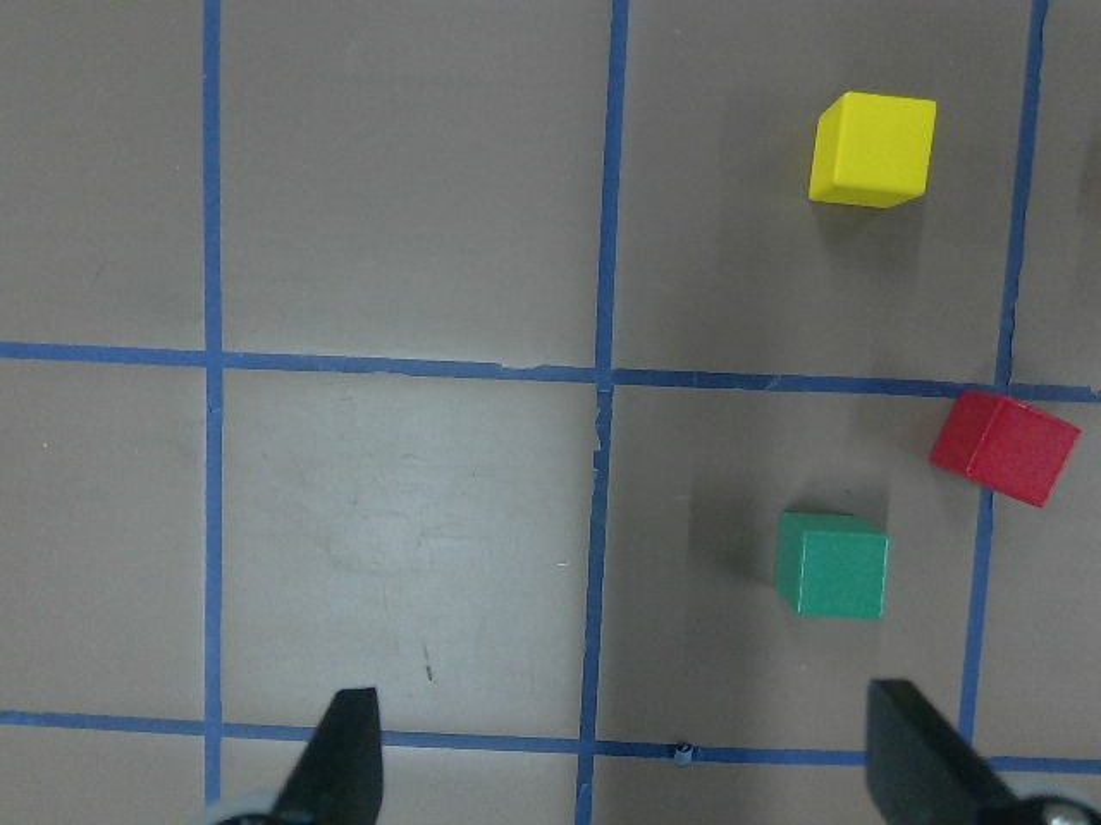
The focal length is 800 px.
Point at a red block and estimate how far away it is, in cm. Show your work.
Location: (1000, 442)
Endpoints: (988, 485), (1023, 402)
Span in the image = √((1023 − 988)² + (485 − 402)²) = 90 px
Physical span ≈ 4.9 cm
Distance from the camera = focal length × physical span / span in the image = 800 × 4.9 / 90 = 43.6 cm
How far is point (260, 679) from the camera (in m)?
0.510
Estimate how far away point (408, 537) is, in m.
0.500
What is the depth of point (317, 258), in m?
0.483
